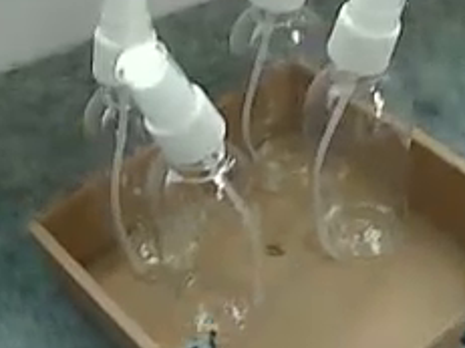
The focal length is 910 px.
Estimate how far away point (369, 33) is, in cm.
31.3
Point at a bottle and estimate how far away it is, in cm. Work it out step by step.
Pixel: (355, 105)
Endpoints: (307, 99), (409, 103)
Size in pixels = √((409 − 307)² + (103 − 99)²) = 102 px
Real size ≈ 4.0 cm
Depth = focal length × real size / size in pixels = 910 × 4.0 / 102 = 35.7 cm
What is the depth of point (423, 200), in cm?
40.2
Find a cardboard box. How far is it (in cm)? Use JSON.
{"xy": [351, 336], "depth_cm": 37.4}
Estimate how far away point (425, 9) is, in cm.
50.8
